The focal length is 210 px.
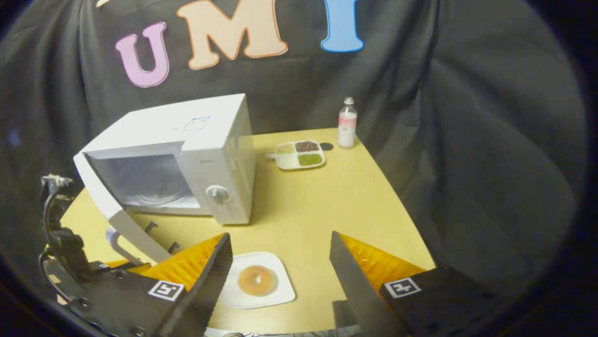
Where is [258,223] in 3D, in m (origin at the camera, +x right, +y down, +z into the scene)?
(-0.092, 0.147, 0.462)

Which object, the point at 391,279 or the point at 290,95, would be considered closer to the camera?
the point at 391,279

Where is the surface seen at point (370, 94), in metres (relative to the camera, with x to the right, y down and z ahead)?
(0.285, -0.317, 0.718)

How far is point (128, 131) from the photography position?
380mm

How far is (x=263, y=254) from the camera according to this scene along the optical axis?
385 millimetres

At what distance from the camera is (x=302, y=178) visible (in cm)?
58.5

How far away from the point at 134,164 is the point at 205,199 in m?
0.389

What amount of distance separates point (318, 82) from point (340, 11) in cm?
32.0

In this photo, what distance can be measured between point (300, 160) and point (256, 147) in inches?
7.82

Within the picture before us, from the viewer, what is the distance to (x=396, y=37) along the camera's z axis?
54.1 cm

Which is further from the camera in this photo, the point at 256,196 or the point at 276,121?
the point at 276,121

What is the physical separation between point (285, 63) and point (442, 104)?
0.617 metres

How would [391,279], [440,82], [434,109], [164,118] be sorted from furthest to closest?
[434,109] > [440,82] > [164,118] > [391,279]

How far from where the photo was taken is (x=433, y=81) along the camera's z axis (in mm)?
613

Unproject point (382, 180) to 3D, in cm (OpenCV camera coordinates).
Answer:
(23.5, 4.0, 54.2)

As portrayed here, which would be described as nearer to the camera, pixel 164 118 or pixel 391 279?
pixel 391 279

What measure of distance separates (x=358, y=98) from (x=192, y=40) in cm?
66.4

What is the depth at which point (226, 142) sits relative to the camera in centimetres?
31.8

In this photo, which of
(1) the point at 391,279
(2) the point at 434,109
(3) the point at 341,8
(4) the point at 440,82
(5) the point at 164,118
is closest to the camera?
(1) the point at 391,279

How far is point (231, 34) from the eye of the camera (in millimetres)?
524

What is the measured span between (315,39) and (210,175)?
603mm

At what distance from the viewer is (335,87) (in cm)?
70.5

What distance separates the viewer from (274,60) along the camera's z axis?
617 millimetres
